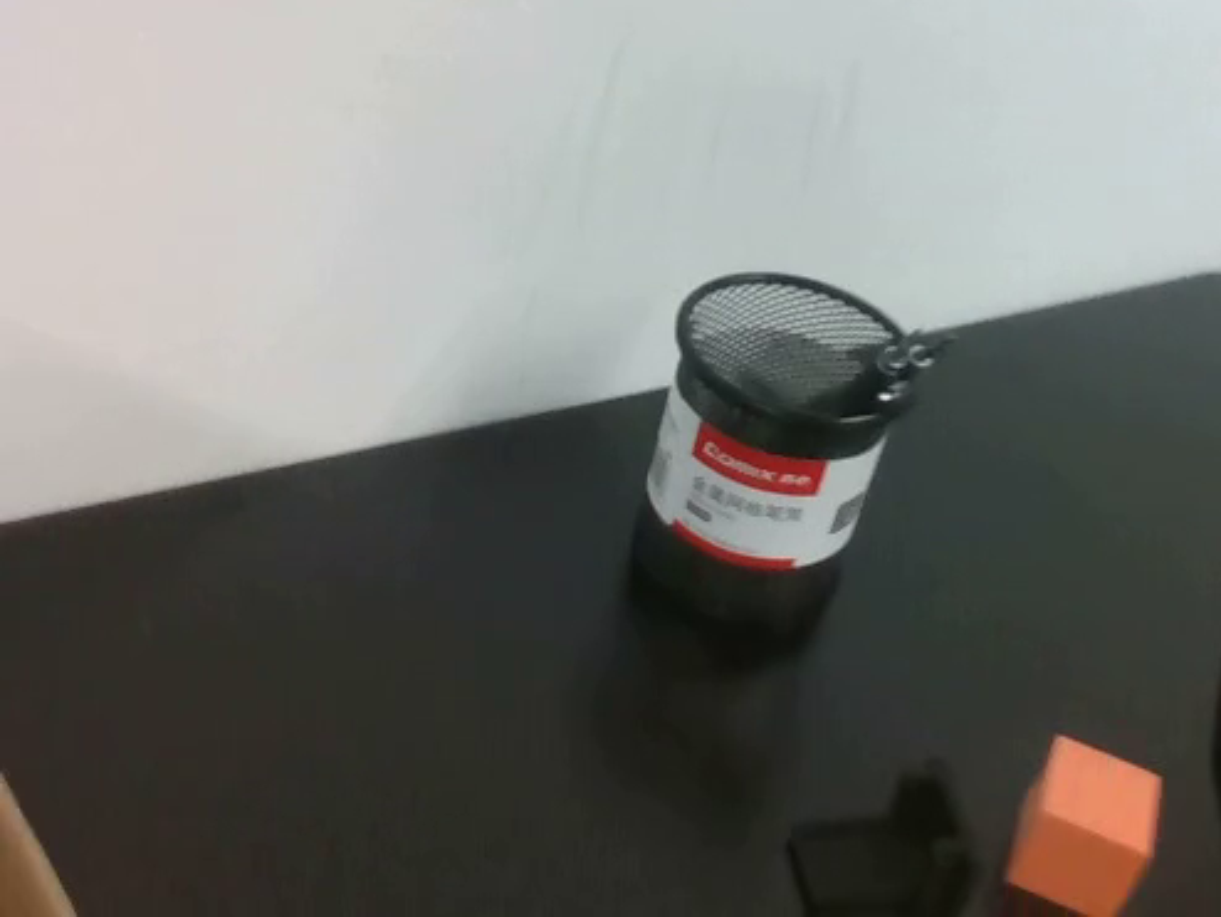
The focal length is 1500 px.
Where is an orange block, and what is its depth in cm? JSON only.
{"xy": [1081, 829], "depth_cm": 46.2}
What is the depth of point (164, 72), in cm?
44.5
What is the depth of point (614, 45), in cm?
53.0
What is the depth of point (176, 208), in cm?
47.4
